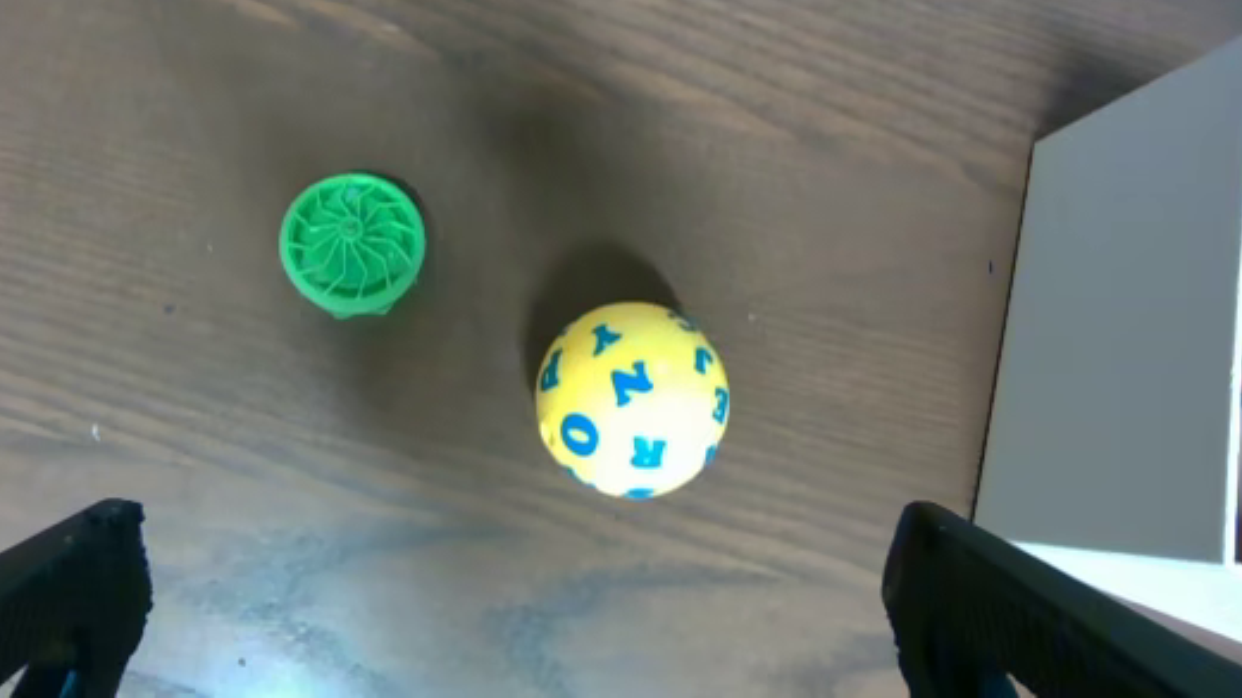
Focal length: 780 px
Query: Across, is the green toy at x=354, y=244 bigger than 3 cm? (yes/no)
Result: Yes.
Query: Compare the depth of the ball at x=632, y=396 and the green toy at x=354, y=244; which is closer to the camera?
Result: The ball.
